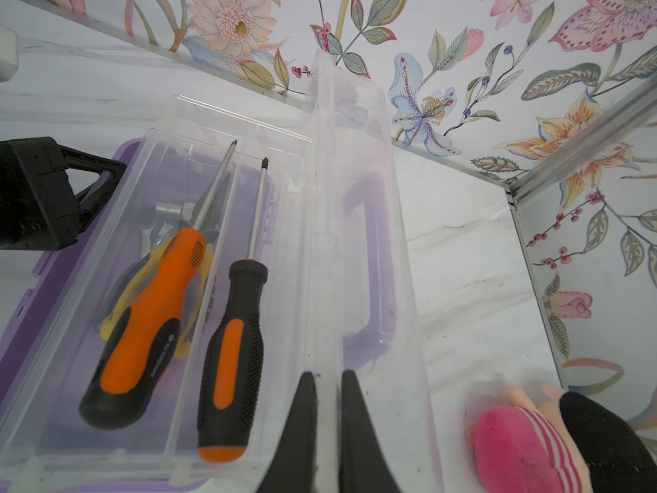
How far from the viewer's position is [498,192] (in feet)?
1.898

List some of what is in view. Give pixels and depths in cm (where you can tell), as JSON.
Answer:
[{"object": "yellow-handled pliers", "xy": [115, 313]}, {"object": "purple handle", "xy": [380, 264]}, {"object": "small screwdriver", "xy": [234, 341], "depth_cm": 15.1}, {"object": "big screwdriver", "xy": [145, 325], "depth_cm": 15.8}, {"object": "clear lid", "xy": [350, 107]}, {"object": "pink soft toy", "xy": [516, 448], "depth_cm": 28.7}]

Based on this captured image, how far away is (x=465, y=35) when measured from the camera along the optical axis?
1.348 feet

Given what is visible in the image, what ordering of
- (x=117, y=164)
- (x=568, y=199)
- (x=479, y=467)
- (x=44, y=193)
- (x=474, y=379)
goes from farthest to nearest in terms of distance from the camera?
(x=568, y=199) → (x=474, y=379) → (x=479, y=467) → (x=117, y=164) → (x=44, y=193)

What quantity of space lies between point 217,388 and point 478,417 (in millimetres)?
345

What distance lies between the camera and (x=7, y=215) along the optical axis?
168 mm

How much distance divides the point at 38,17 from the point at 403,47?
1.847 ft

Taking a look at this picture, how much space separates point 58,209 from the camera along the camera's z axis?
17.6cm

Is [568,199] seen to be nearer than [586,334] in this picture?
No

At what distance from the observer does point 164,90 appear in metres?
0.411

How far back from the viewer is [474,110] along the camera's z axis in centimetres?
50.5

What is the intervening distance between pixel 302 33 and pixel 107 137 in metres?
0.322

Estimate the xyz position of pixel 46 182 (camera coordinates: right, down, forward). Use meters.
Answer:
(-0.179, -0.038, 0.169)

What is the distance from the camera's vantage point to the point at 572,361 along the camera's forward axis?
478 mm

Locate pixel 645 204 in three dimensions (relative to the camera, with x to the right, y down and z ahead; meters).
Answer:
(0.489, -0.061, 0.431)

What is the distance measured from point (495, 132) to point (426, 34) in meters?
0.234

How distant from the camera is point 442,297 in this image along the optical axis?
0.412 m

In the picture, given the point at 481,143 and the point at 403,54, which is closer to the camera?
the point at 403,54
